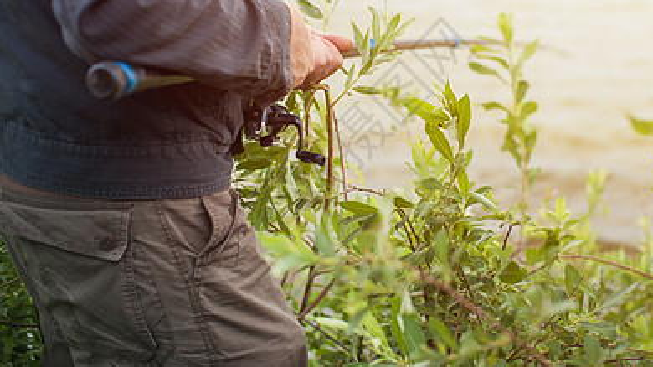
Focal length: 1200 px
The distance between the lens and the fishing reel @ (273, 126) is 233 cm.
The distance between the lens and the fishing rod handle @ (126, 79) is 182 cm.
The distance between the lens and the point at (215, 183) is 214 cm.
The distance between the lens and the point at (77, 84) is 201 cm.
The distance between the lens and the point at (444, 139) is 228 cm.
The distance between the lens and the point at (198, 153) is 209 cm.
